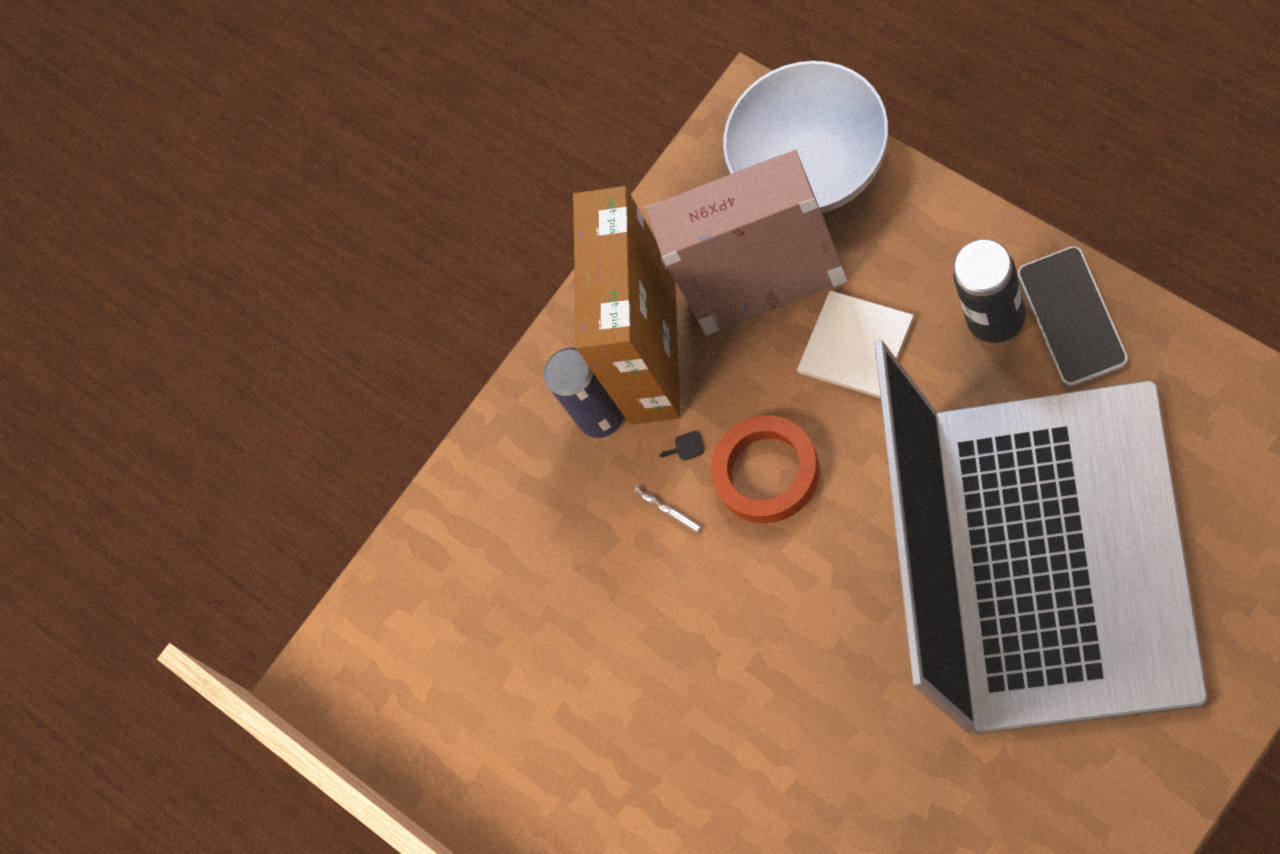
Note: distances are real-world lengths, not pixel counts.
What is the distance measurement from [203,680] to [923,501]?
727 millimetres

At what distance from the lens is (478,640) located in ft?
7.86

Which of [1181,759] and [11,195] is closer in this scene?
[1181,759]

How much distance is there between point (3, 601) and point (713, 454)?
4.948 feet

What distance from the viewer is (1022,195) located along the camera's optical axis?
3.27 meters

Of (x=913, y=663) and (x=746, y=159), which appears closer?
(x=913, y=663)

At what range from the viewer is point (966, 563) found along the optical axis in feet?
7.49

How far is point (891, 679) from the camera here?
7.455ft

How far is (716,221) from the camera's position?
89.30 inches

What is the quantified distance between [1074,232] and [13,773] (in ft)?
5.65

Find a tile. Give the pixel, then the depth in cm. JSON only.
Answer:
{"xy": [852, 342], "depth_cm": 239.9}

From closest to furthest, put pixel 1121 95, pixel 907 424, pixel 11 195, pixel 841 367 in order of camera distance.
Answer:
pixel 907 424 < pixel 841 367 < pixel 1121 95 < pixel 11 195

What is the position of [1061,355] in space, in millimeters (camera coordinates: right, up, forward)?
(431, 73, 2338)

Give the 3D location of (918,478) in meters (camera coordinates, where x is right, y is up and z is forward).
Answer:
(0.268, -0.049, 2.197)

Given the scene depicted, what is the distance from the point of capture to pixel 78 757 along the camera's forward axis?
3.33 metres

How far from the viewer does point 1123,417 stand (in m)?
2.29

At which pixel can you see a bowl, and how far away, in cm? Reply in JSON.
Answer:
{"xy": [813, 125], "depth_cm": 250.5}

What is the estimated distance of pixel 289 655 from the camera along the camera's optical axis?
2443 mm

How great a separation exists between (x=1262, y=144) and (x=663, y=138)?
0.87 metres
